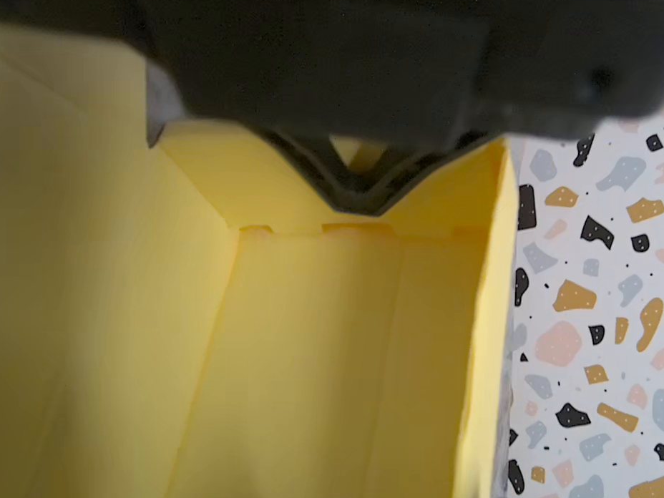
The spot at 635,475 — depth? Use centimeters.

55.6 cm

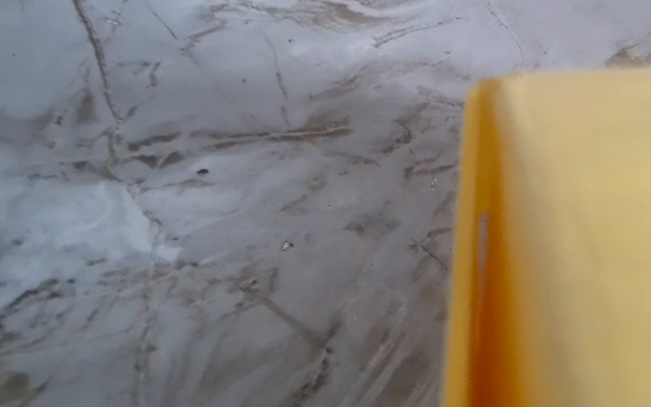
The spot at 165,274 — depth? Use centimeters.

19.8 cm

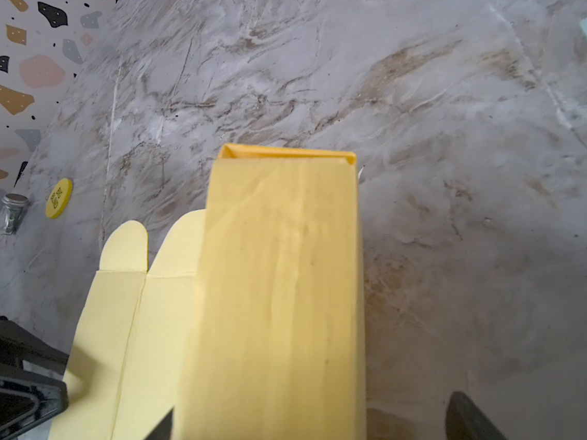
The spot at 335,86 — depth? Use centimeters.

23.6 cm

